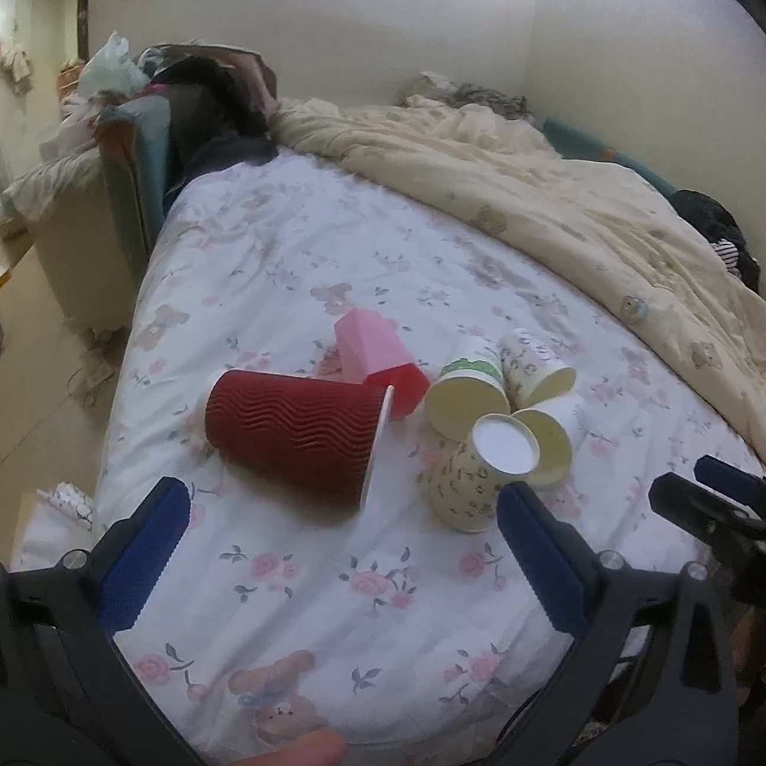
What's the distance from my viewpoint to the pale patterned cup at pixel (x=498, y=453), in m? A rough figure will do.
Around 0.22 m.
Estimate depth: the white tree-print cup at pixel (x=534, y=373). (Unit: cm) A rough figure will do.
Close to 30 cm.
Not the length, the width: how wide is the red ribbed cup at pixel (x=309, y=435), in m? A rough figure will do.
Just about 0.07 m.
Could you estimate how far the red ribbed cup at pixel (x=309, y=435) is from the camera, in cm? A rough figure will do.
It's roughly 22 cm from the lens.
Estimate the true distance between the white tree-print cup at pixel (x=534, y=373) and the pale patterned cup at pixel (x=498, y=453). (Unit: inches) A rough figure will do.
5 in
